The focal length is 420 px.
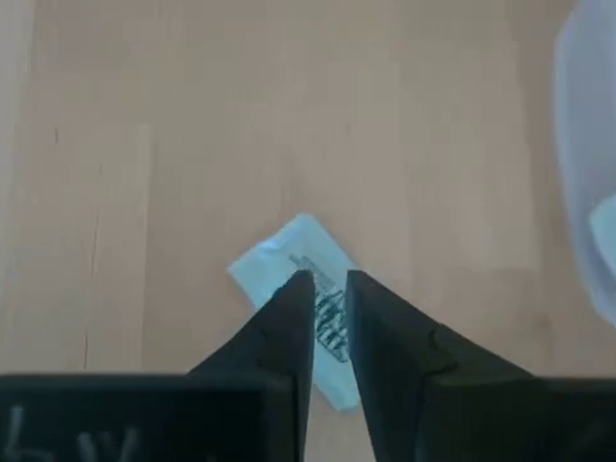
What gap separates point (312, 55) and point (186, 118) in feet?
0.176

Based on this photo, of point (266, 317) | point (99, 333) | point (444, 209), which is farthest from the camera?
point (444, 209)

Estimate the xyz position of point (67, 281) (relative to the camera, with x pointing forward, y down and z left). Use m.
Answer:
(0.135, 0.017, 0.080)

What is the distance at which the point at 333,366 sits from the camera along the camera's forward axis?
13.7cm

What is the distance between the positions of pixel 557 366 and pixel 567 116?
0.093 metres

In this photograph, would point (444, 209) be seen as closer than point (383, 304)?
No

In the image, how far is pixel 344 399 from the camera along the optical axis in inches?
5.39

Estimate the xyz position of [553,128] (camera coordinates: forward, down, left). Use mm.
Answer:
(163, -39, -94)

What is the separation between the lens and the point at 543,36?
0.560ft

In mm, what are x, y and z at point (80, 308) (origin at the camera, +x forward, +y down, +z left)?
(133, 26, 75)

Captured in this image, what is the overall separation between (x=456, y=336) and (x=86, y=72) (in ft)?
0.499

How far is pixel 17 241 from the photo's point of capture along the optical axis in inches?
5.32

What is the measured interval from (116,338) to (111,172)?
0.057 metres

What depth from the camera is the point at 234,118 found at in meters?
0.151

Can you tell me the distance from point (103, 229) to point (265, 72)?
82 mm

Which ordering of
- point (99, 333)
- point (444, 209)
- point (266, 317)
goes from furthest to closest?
point (444, 209) → point (99, 333) → point (266, 317)

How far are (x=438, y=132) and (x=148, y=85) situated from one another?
10.9 cm

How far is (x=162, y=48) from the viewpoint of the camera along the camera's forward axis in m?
0.153

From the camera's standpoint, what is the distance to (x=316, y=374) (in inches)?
5.33

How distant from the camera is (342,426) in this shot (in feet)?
0.445

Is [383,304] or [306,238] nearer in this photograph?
[383,304]

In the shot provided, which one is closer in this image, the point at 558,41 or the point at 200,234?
the point at 200,234

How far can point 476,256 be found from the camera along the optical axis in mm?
152
